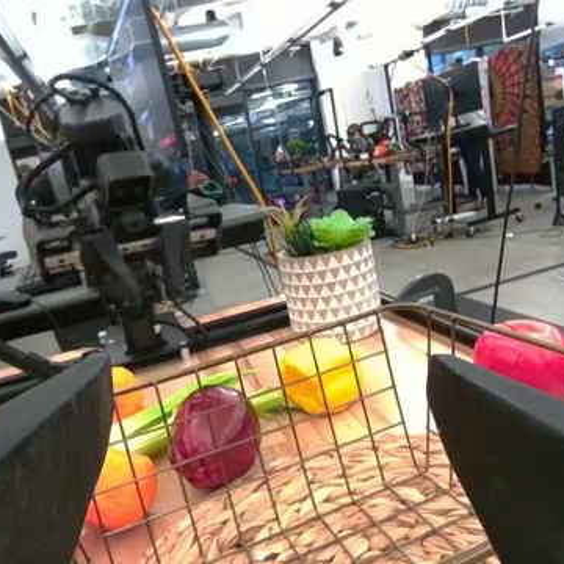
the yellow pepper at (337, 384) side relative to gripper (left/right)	right
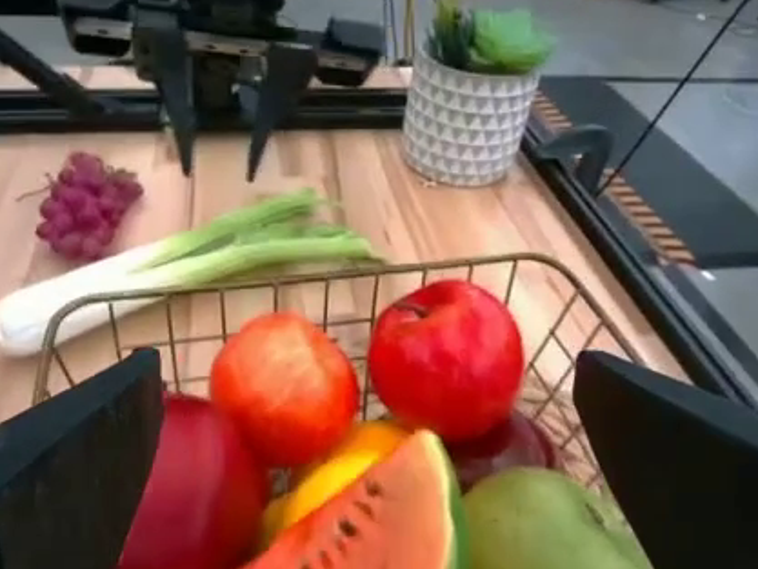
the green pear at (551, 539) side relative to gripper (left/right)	right
